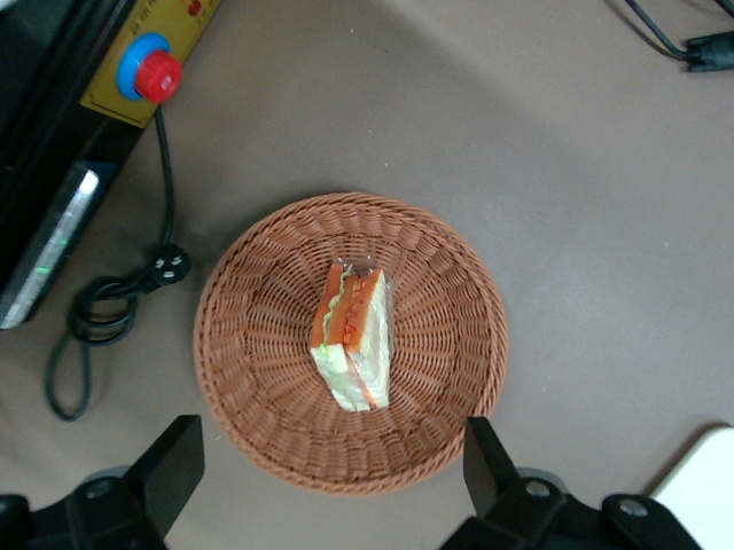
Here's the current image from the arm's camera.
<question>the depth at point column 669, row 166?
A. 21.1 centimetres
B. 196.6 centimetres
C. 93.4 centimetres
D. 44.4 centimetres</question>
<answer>D. 44.4 centimetres</answer>
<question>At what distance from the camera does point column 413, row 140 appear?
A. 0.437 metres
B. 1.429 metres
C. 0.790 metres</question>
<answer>A. 0.437 metres</answer>
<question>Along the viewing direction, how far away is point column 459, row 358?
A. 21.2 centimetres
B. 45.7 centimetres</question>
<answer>B. 45.7 centimetres</answer>
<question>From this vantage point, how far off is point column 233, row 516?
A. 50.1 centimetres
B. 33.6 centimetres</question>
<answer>A. 50.1 centimetres</answer>
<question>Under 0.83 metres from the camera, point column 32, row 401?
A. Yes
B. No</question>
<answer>A. Yes</answer>
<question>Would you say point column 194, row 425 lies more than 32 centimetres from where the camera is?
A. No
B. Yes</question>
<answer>A. No</answer>
